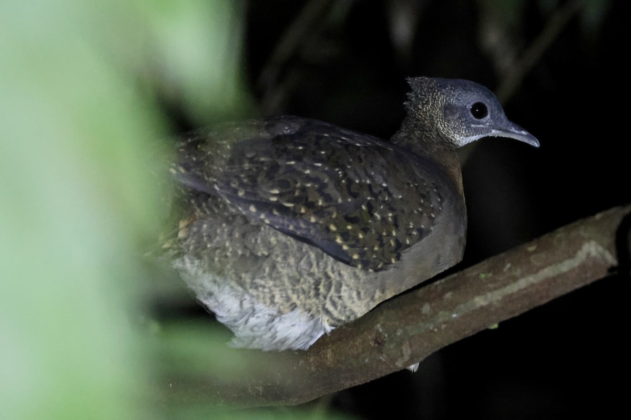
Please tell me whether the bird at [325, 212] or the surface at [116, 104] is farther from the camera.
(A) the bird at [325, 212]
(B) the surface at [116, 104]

(A) the bird at [325, 212]

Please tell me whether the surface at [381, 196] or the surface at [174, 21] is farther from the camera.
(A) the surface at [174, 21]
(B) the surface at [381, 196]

(B) the surface at [381, 196]

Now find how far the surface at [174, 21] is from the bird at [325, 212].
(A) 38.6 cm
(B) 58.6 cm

(A) 38.6 cm

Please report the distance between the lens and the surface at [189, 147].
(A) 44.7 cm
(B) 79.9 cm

(B) 79.9 cm

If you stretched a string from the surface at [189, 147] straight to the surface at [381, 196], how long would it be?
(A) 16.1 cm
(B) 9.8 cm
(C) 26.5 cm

(A) 16.1 cm

